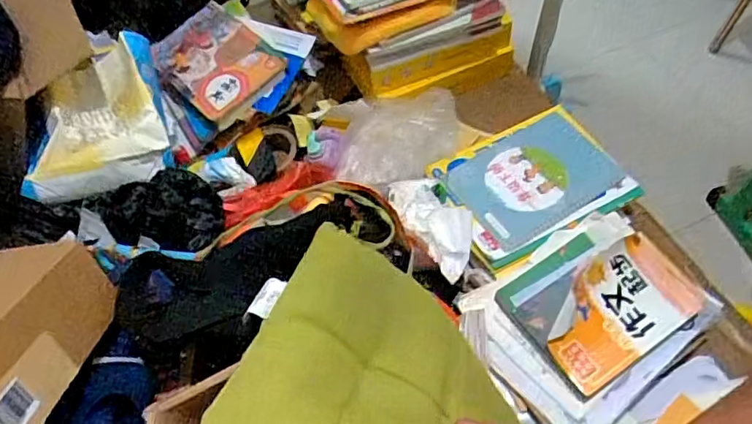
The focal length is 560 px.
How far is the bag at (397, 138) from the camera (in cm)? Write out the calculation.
Endpoints: (342, 139), (458, 139)
True size ≈ 20.0 cm
Size in pixels = 458 - 342 = 116 px
Depth = focal length × true size / size in pixels = 560 × 20.0 / 116 = 96.6 cm
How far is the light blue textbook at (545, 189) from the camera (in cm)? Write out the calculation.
Endpoints: (487, 249), (614, 161)
True size ≈ 25.9 cm
Size in pixels = √((614 - 487)² + (249 - 161)²) = 155 px
Depth = focal length × true size / size in pixels = 560 × 25.9 / 155 = 93.6 cm
